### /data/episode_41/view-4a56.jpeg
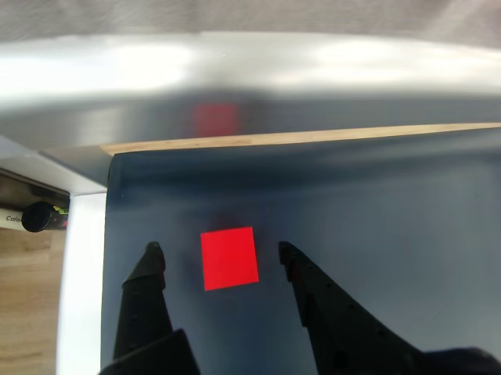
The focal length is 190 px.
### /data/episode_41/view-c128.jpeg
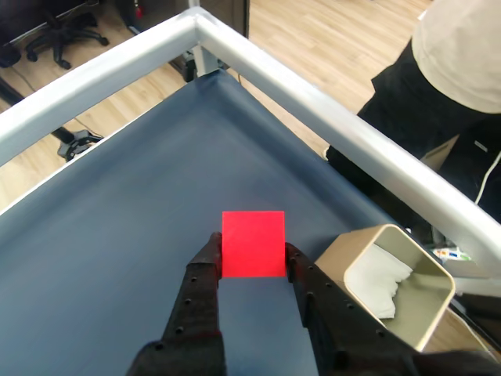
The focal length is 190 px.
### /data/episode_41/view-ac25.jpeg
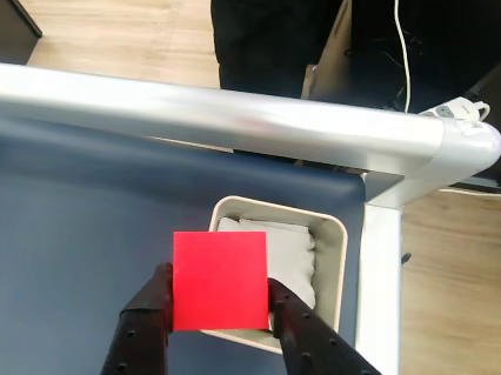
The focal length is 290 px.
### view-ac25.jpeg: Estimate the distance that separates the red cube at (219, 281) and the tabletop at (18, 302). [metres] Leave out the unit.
0.211

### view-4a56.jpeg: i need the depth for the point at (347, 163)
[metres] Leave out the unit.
0.166

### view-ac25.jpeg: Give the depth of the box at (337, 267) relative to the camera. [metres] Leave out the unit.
0.165

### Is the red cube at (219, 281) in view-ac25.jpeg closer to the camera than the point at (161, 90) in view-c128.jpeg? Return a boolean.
True

